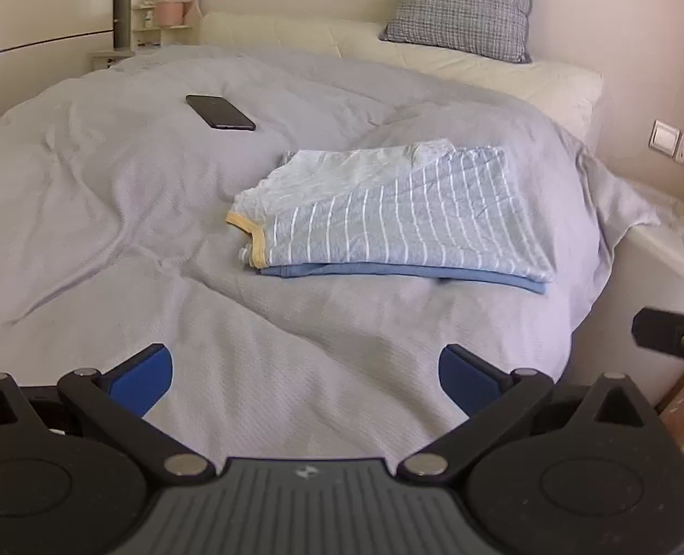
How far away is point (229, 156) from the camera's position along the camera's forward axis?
54.3 cm

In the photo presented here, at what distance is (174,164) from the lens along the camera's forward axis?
513 mm

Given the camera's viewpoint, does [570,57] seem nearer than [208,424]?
No

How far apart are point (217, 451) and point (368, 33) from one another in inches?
45.73

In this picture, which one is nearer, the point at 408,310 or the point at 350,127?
the point at 408,310

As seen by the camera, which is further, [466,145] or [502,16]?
[502,16]

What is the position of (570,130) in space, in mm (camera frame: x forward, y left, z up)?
(848, -565, 348)

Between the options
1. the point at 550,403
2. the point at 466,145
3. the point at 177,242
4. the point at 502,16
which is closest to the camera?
the point at 550,403

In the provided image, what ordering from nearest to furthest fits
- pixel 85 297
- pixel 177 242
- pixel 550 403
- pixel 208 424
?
1. pixel 550 403
2. pixel 208 424
3. pixel 85 297
4. pixel 177 242

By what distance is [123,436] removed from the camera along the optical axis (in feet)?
0.218

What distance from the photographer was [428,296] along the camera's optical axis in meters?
0.382

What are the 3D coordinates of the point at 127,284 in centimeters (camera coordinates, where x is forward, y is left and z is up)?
(36.7, 21.0, -0.9)

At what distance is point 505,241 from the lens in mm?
451

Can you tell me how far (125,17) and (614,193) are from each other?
2229mm

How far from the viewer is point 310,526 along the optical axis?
0.051 metres

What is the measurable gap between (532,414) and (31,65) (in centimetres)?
221.4

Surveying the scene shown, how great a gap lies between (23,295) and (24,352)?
104 mm

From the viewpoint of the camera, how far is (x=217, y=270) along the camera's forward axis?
40.3cm

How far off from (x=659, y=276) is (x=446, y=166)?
48.3 cm

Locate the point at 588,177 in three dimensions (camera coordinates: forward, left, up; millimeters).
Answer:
(728, -517, 199)

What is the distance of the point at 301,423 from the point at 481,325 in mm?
180

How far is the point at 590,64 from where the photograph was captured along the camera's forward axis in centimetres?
87.3

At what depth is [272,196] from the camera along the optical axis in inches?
18.88
